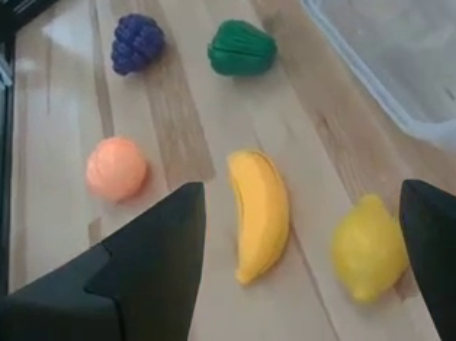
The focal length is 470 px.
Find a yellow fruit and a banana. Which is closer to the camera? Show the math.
Yellow fruit: at (368, 244), depth: about 26.1 cm
Banana: at (262, 199), depth: about 31.7 cm
Comparison: 26.1 < 31.7
Answer: yellow fruit
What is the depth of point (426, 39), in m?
0.35
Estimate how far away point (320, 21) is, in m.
0.32
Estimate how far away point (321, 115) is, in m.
0.36
